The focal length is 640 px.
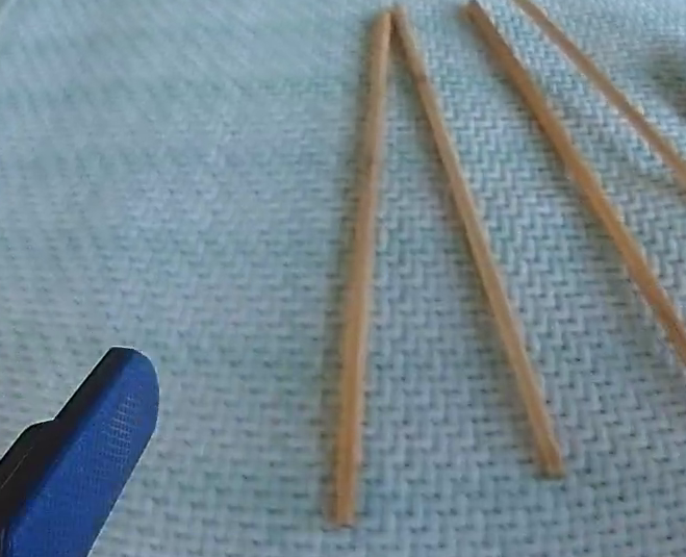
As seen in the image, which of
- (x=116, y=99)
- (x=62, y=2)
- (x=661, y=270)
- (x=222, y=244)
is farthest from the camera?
(x=62, y=2)

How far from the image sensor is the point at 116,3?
0.331 m

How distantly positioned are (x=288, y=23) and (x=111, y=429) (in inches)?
9.89

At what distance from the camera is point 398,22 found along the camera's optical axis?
287 mm

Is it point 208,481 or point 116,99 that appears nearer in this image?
point 208,481

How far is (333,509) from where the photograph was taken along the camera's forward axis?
17.2 centimetres

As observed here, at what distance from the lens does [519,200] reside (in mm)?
226

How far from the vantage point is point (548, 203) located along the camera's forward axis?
22.4 cm

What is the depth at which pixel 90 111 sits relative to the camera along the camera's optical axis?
27.9cm

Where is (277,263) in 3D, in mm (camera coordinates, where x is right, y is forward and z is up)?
(-23, 222, 5)

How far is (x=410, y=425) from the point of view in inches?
7.28

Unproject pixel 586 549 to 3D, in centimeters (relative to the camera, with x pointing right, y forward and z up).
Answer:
(6.3, 15.6, -7.6)

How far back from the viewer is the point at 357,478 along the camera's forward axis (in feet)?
0.580

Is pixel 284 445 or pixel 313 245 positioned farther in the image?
pixel 313 245

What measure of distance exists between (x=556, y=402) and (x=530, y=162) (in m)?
0.098

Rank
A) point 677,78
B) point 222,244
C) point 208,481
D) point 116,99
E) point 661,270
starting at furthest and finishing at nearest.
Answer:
1. point 116,99
2. point 677,78
3. point 222,244
4. point 661,270
5. point 208,481

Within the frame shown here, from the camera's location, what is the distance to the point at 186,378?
20.1cm

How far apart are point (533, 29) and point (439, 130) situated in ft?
0.303

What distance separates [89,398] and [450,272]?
14.0 cm

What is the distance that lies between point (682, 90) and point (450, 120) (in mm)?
109

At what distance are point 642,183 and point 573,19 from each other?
0.110 m

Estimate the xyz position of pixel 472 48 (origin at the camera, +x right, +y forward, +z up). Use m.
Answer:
(0.059, 0.278, 0.105)

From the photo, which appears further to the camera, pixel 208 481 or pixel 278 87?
pixel 278 87
